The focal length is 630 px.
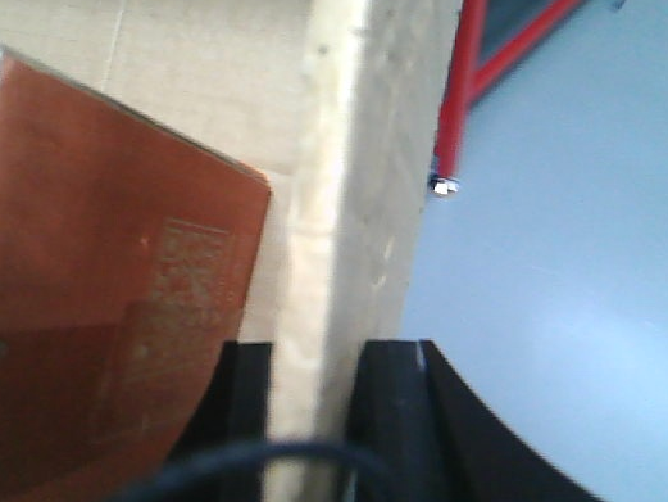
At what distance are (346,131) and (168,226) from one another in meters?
0.126

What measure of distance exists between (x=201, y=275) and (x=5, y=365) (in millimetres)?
97

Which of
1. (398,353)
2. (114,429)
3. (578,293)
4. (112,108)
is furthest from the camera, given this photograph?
(578,293)

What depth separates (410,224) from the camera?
0.192 meters

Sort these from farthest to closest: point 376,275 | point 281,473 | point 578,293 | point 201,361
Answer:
point 578,293, point 201,361, point 376,275, point 281,473

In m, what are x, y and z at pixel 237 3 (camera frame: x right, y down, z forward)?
(-0.043, -0.111, 0.277)

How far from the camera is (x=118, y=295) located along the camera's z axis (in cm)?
18.7

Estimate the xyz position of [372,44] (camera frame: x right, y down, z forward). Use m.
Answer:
(0.006, -0.033, 0.101)

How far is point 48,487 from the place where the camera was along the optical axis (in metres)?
0.182

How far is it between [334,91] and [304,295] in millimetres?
32

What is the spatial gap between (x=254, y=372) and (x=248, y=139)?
19.1 centimetres

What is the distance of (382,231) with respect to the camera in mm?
135

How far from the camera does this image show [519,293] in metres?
1.079

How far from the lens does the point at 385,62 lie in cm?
11.0

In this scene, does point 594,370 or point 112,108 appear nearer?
point 112,108

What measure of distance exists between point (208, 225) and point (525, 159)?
0.957 meters

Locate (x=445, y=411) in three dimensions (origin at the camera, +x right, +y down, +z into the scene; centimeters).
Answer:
(1.6, 2.3, 9.2)

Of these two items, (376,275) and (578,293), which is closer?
(376,275)

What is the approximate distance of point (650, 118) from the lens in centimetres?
113.5

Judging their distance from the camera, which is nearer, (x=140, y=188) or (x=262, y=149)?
(x=140, y=188)

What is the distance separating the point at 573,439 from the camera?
107.4 centimetres

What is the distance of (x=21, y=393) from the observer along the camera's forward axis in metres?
0.155

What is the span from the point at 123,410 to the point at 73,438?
0.022 metres
